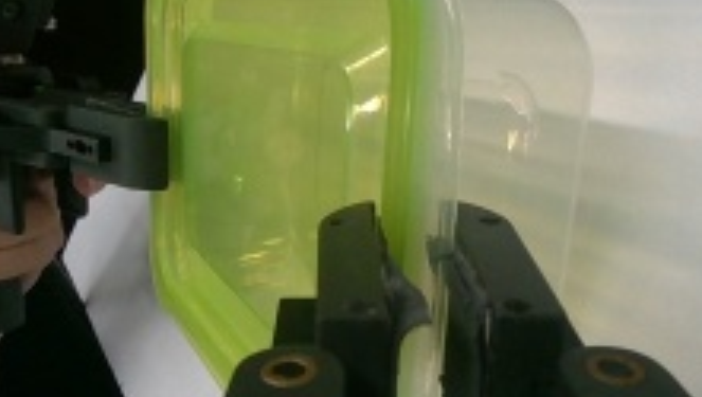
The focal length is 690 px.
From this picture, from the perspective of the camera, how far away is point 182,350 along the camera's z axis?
29.8 centimetres

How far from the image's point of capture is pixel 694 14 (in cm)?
15.4

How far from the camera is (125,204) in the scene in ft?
1.387

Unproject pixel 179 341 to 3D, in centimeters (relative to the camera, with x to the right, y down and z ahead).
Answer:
(-7.6, 6.4, 30.5)

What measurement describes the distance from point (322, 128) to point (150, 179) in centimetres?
8.1

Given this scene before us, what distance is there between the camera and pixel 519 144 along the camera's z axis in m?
0.144

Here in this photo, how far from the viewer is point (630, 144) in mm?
155

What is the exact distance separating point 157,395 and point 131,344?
4.8 cm

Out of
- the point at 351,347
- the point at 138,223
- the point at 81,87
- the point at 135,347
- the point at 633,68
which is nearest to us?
the point at 351,347

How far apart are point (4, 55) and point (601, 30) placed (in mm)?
240

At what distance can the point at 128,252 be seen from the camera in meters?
0.393

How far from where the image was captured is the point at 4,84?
0.273m

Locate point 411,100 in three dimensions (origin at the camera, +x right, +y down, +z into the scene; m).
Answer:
(0.007, -0.012, 0.083)

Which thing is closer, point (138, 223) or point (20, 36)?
point (20, 36)

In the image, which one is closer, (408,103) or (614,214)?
(408,103)

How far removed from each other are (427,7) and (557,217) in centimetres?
7.5

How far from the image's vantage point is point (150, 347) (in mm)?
325

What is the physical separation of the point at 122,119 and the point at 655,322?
0.567ft

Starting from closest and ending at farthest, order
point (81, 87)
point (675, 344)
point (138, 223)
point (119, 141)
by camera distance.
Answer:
point (675, 344), point (119, 141), point (81, 87), point (138, 223)

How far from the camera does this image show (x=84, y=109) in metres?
0.237

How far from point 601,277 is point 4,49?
0.257m

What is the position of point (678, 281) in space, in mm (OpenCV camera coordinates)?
(65, 16, 136)

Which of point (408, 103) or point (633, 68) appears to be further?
point (633, 68)
